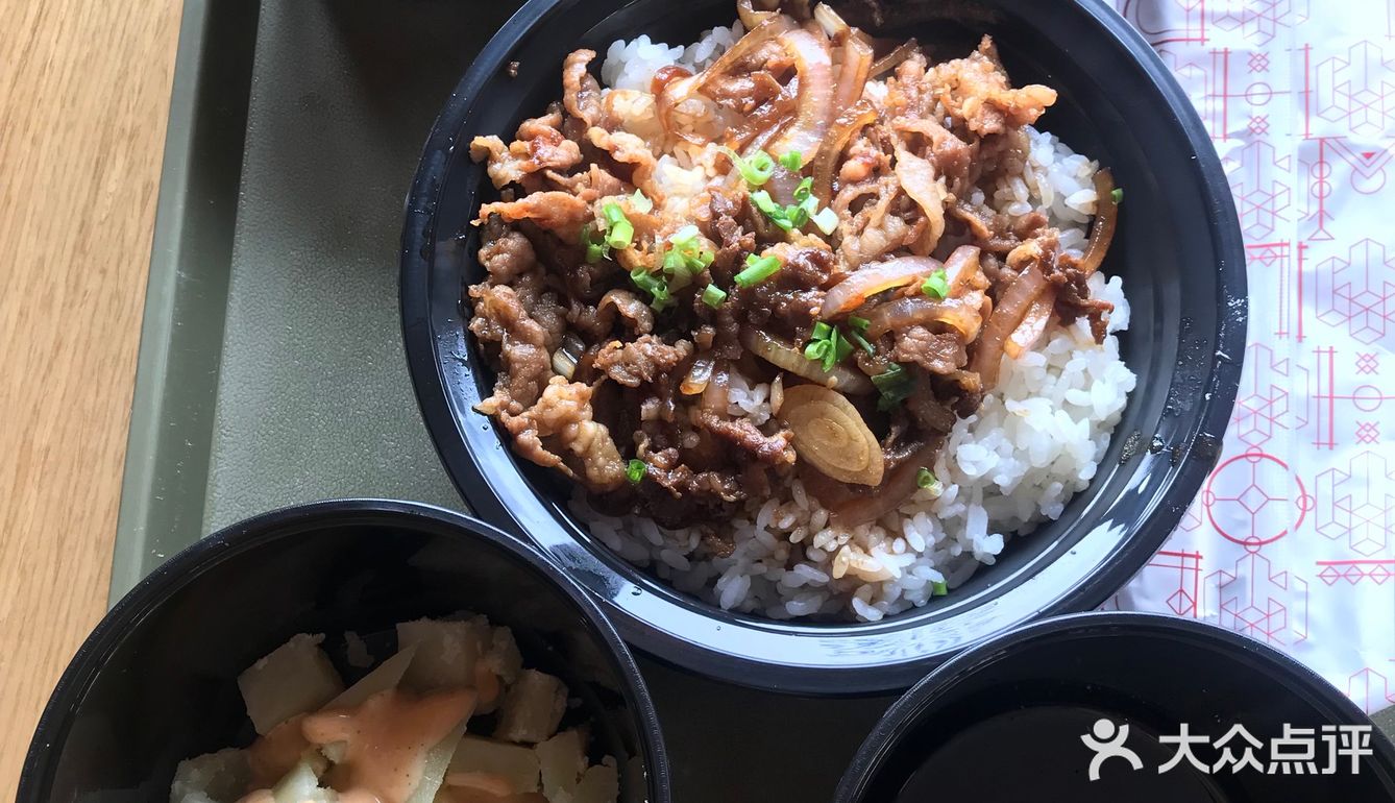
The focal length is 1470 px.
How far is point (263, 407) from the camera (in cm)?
36.8
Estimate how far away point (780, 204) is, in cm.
34.0
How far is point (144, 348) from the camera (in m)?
0.36
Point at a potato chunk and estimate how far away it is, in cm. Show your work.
Pixel: (289, 682)
Edges: (247, 709), (326, 657)
Apparent size = √((326 - 247)² + (709 - 657)²) = 95 px
Physical size ≈ 1.9 cm
Depth = focal length · physical size / apparent size = 1470 · 1.9 / 95 = 29.4 cm
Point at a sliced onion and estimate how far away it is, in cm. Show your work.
Pixel: (808, 95)
Edges: (805, 161), (812, 33)
Apparent size = √((812 - 805)² + (161 - 33)²) = 128 px
Physical size ≈ 3.0 cm
Depth = focal length · physical size / apparent size = 1470 · 3.0 / 128 = 34.5 cm
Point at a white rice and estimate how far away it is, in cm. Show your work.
Pixel: (970, 468)
Edges: (723, 606), (1095, 200)
Apparent size = √((1095 - 723)² + (606 - 200)²) = 551 px
Physical size ≈ 12.8 cm
Depth = focal length · physical size / apparent size = 1470 · 12.8 / 551 = 34.1 cm
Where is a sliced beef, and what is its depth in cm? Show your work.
Pixel: (568, 436)
Edges: (531, 407), (622, 484)
Apparent size = √((622 - 531)² + (484 - 407)²) = 119 px
Physical size ≈ 2.7 cm
Depth = focal length · physical size / apparent size = 1470 · 2.7 / 119 = 33.4 cm
